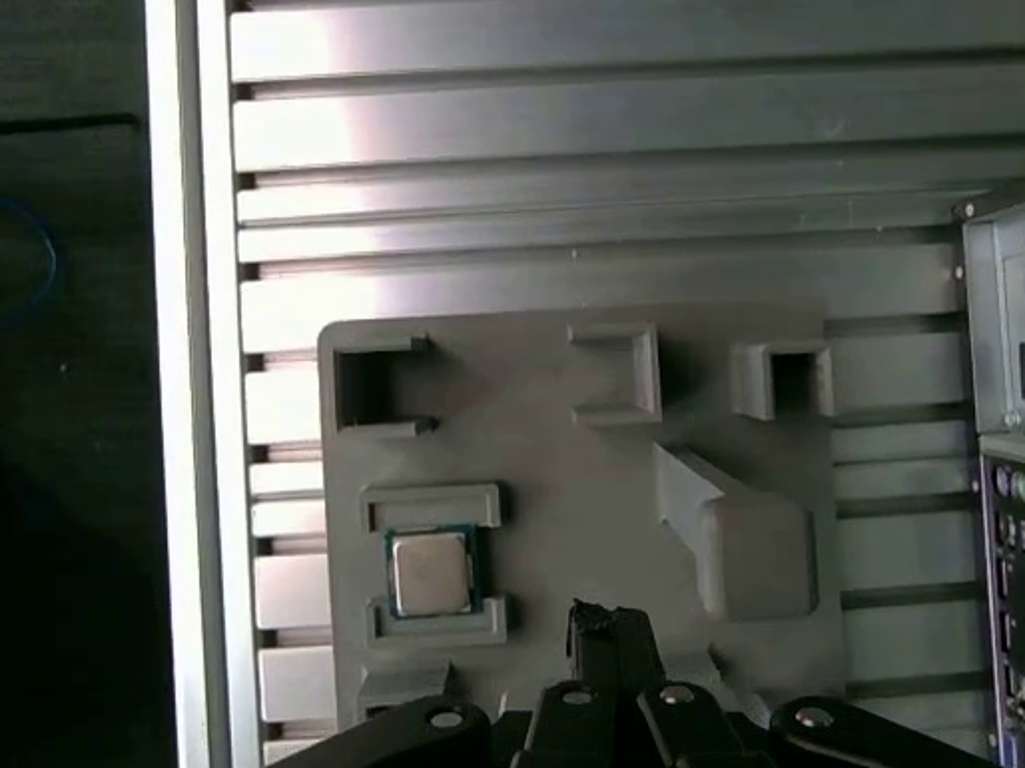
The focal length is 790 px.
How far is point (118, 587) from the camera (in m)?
1.174
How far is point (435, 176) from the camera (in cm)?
34.8
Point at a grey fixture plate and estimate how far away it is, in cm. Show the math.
Location: (497, 384)
Edges: (328, 524), (832, 498)
Span in the image = √((832 − 328)² + (524 − 498)²) = 505 px
Physical span ≈ 21.7 cm
Distance from the camera = focal length × physical span / span in the image = 790 × 21.7 / 505 = 33.9 cm
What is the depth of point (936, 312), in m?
0.350
